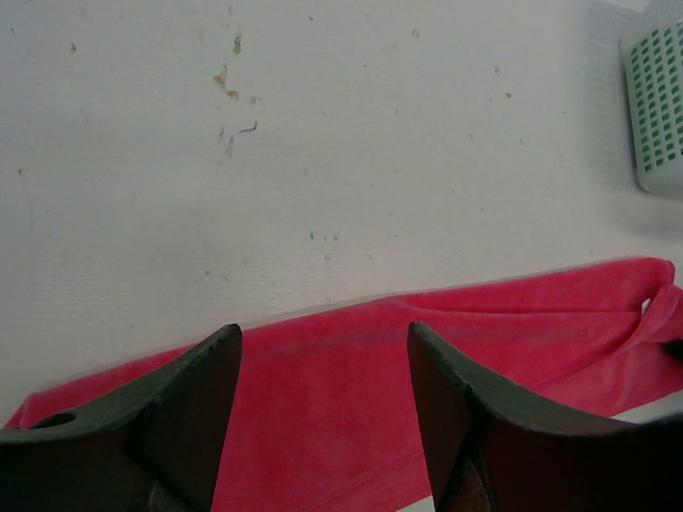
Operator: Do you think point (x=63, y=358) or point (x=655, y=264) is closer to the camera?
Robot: point (x=63, y=358)
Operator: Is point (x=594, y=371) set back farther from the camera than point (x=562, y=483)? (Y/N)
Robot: Y.
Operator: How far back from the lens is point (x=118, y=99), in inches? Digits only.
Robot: 10.8
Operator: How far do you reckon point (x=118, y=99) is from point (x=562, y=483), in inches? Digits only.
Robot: 12.5
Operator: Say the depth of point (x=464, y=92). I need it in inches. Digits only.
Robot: 15.0
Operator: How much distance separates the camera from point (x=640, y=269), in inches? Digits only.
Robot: 16.3
